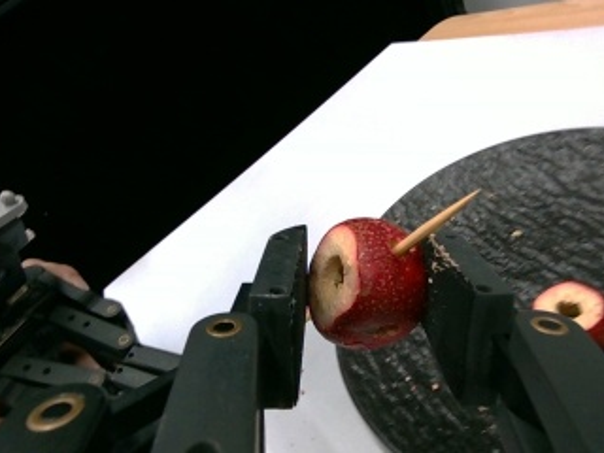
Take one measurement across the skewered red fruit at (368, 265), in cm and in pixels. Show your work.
Actual size ≈ 2.9 cm
Opposite edges: (368, 218), (368, 348)
Size in pixels = 348 - 218 = 130 px
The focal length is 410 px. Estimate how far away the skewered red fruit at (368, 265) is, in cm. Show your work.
Depth = focal length * actual size / size in pixels = 410 * 2.9 / 130 = 9.1 cm
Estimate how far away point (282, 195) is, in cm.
43.8
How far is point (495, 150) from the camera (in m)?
0.267
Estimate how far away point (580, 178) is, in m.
0.226
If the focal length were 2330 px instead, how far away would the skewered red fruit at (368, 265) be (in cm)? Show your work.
Depth = focal length * actual size / size in pixels = 2330 * 2.9 / 130 = 52.0 cm
